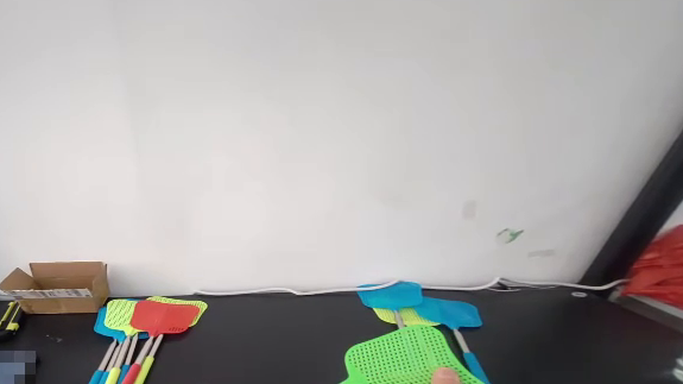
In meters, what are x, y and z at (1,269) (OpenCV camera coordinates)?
(-0.573, 0.151, 0.505)

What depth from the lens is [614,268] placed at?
820 millimetres

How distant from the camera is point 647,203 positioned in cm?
79.3

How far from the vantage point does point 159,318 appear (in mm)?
488

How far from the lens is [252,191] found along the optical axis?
2.018 ft

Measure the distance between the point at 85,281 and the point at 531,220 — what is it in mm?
773

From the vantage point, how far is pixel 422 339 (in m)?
0.37

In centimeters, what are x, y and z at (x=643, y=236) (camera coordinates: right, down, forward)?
(47.2, 11.6, 81.3)

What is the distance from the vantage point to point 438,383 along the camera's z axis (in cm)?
32.1

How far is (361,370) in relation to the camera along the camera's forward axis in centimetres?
33.0

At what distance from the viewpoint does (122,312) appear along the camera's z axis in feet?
1.59

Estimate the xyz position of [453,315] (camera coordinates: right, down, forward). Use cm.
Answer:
(17.1, 24.7, 61.7)

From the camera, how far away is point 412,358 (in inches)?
13.76
